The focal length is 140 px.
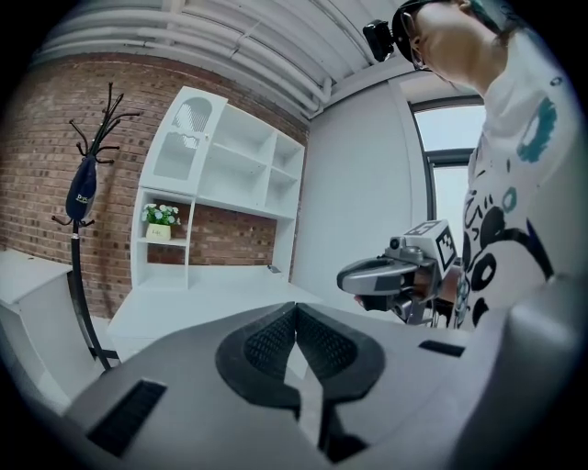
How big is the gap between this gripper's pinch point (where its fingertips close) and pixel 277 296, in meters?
0.781

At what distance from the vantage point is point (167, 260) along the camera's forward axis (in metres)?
0.750

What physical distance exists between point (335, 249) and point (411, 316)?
996 millimetres

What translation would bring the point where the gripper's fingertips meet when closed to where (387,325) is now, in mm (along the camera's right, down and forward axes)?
(40, -6, -54)

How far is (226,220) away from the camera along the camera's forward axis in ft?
3.338

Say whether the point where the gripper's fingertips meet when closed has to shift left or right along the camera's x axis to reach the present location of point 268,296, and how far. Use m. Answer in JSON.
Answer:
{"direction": "left", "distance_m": 0.161}

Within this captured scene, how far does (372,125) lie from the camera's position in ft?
3.048

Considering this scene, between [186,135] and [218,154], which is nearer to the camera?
[186,135]

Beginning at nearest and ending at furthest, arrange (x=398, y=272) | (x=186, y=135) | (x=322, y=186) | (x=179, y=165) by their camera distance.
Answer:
(x=398, y=272), (x=186, y=135), (x=179, y=165), (x=322, y=186)

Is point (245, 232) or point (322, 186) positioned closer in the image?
point (245, 232)

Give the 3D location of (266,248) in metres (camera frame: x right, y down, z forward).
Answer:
(-0.253, 0.126, 1.277)

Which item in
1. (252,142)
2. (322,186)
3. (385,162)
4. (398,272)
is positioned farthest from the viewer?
(322,186)

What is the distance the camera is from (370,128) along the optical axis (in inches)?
37.11

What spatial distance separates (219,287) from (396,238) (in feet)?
2.902

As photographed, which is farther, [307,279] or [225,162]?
[307,279]

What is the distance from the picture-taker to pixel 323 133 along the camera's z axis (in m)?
1.345

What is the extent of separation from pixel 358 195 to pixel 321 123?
1115 mm

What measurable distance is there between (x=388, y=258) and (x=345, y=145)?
52.01 inches

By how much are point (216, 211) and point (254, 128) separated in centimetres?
69.5

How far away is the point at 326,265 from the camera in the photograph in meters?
1.181

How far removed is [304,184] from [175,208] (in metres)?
1.234

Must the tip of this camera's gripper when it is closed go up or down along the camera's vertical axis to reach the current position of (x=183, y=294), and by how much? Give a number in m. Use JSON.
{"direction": "down", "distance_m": 0.248}

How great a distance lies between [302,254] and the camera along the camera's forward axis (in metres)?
1.405

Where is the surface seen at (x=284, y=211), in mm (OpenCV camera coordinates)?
(-81, -196, 1149)

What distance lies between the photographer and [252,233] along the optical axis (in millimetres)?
1170

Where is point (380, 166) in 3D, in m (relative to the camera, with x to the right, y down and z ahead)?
(0.658, -0.519, 0.889)

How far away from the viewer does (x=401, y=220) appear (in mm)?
771
